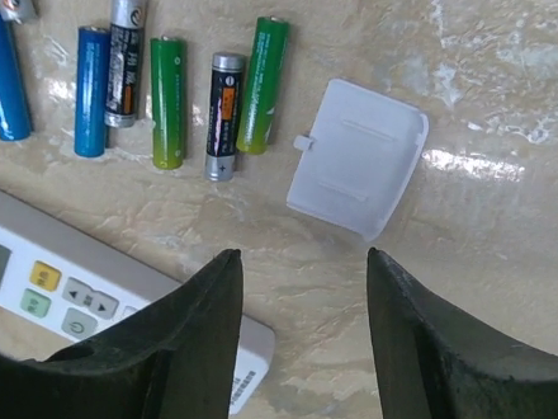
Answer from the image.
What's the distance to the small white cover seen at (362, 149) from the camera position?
0.170 metres
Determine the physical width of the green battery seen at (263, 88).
0.011 metres
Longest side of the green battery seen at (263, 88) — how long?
0.043 metres
